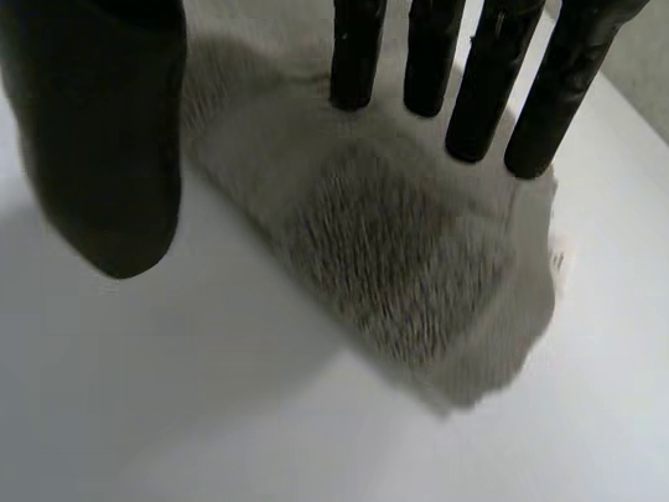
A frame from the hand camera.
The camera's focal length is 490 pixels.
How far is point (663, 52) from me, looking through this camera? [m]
0.506 m
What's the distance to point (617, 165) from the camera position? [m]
0.447 m
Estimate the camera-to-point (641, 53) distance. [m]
0.518 m
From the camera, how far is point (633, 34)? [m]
0.514 m
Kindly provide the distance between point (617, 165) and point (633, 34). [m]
0.183 m
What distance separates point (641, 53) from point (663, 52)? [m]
0.021 m
